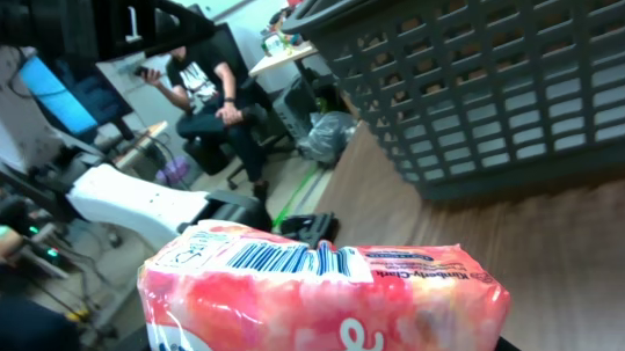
Guess how far the spot at (27, 313) is from the lens. Report lengths in centimeters. Answer: 107.5 centimetres.
Depth to the spot at (238, 348), please. Report lengths in centimeters. Answer: 6.6 centimetres.
Which has the larger distance to the camera, the spot at (67, 341) or the spot at (231, 170)? Answer: The spot at (231, 170).
Which is closest to the camera between the spot at (123, 105) and the spot at (560, 165)? Answer: The spot at (560, 165).
Work out how far the spot at (198, 110) is from the camera's viewpoint. Report lengths in centimeters. Answer: 302.1 centimetres.
